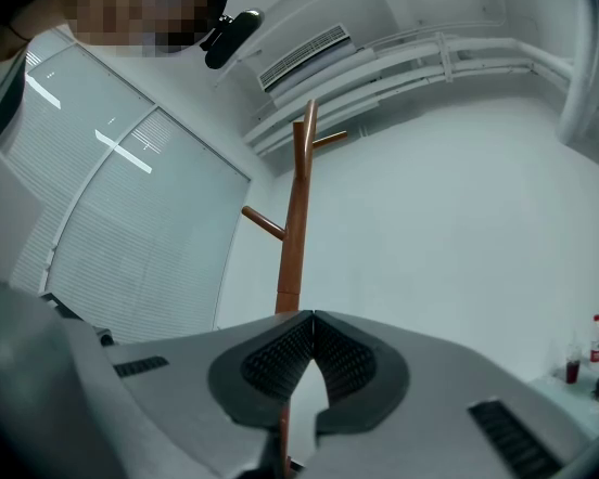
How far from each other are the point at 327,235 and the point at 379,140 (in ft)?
2.708

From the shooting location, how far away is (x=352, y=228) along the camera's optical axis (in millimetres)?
930

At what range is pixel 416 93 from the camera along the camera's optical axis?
934mm

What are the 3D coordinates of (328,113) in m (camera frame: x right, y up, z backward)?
(0.210, 0.987, -1.069)

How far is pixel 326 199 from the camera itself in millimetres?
1127

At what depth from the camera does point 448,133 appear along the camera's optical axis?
692 millimetres

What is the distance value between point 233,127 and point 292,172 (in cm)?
69.3

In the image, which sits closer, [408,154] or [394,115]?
[408,154]

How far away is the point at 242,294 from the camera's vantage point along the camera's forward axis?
114.8cm

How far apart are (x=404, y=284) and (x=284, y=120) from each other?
4.854 feet

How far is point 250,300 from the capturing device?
117.6cm

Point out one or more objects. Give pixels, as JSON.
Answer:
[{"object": "long air vent", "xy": [303, 51]}]

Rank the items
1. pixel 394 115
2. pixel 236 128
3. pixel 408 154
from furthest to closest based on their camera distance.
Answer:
pixel 236 128 → pixel 394 115 → pixel 408 154

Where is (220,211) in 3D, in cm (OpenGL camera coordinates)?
(-57.5, 19.8, -113.6)

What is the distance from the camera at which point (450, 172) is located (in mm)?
648

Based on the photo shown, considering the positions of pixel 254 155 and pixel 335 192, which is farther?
pixel 254 155

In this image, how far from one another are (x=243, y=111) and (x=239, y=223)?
1178 mm

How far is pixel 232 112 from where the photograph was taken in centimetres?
125.9
